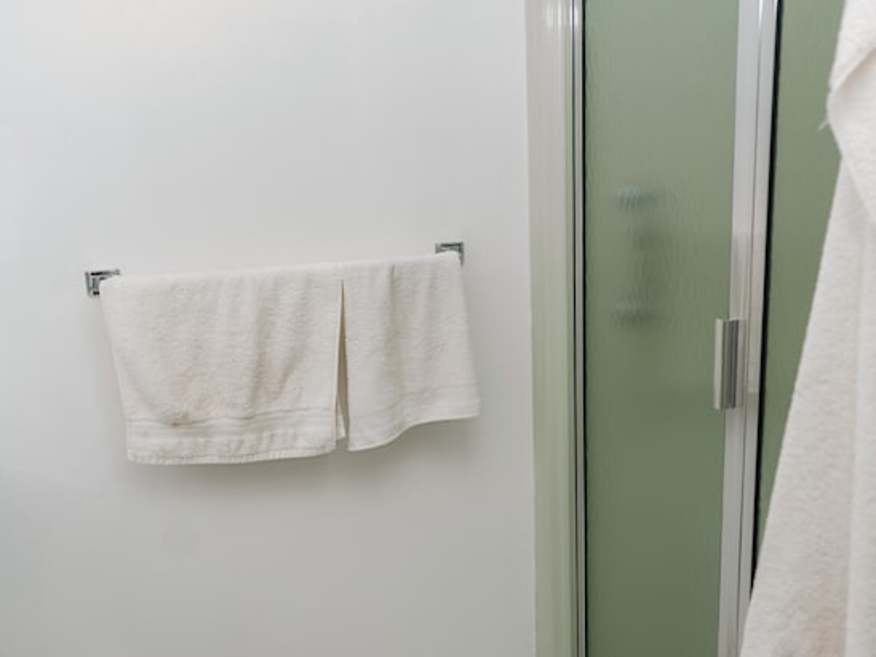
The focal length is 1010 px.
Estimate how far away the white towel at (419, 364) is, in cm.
178.0
